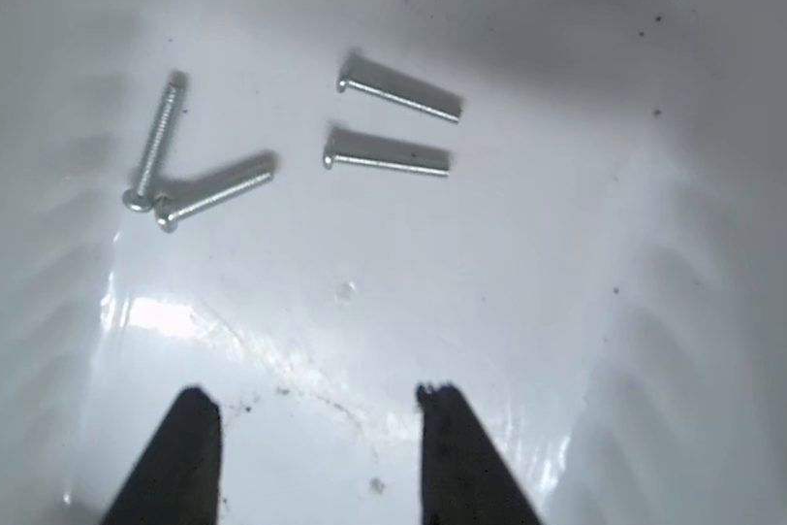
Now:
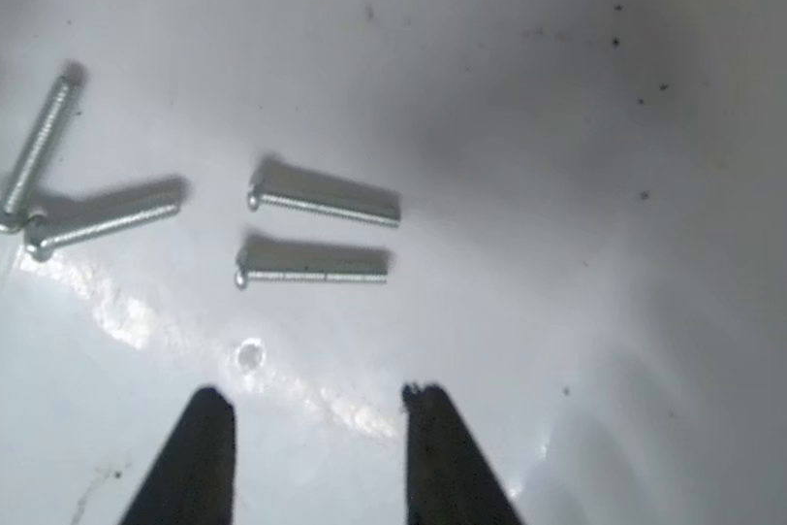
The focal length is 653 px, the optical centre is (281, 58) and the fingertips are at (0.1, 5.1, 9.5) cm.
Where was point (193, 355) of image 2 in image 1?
[298, 295]
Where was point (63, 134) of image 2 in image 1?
[175, 129]
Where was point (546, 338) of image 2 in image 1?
[592, 241]
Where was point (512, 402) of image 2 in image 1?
[569, 303]
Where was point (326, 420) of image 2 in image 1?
[416, 335]
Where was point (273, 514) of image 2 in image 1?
[381, 428]
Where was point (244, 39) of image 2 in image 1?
[308, 30]
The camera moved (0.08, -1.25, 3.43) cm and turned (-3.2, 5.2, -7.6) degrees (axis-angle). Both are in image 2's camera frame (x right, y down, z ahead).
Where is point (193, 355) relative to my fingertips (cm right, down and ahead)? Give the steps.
In image 1: (298, 295)
Lens distortion: small
With the camera's turn undone = (298, 295) rotated by (3.2, -5.2, 7.6) degrees = (210, 252)
Parallax in y = 252 - 355 = -103 px
Pixels from centre = 252 - 58 = 194 px
Depth = (focal length · move down - pixels from centre · move ahead) / parallax = (653 · (-1.25) - 194 · 3.43) / (-103) = (-816.25 - 665.42) / (-103) = -1481.67 / (-103) = 14.4 cm
Right of the camera ≈ -2.0 cm
Down from the camera ≈ 6.1 cm
From the fingertips = (right, down, depth) - fingertips = (-2.0, 6.1, 14.4) - (0.1, 5.1, 9.5) = (-2.1, 1.0, 4.9) cm
Would the fingertips close on that exact spot? no
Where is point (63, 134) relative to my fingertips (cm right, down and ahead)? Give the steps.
In image 1: (175, 129)
Lens distortion: small
With the camera's turn undone = (175, 129) rotated by (3.2, -5.2, 7.6) degrees = (108, 75)
Parallax in y = 75 - 134 = -59 px
Pixels from centre = 75 - 58 = 17 px
Depth = (focal length · move down - pixels from centre · move ahead) / parallax = (653 · (-1.25) - 17 · 3.43) / (-59) = (-816.25 - 58.31) / (-59) = -874.56 / (-59) = 14.8 cm
Right of the camera = (x - centre x) · depth / focal length = (63 - 281) · 14.8 / 653 = -4.9 cm
Down from the camera = (y - centre y) · depth / focal length = (134 - 58) · 14.8 / 653 = 1.7 cm
From the fingertips = (right, down, depth) - fingertips = (-4.9, 1.7, 14.8) - (0.1, 5.1, 9.5) = (-5.0, -3.4, 5.3) cm
Would the fingertips close on that exact spot? no
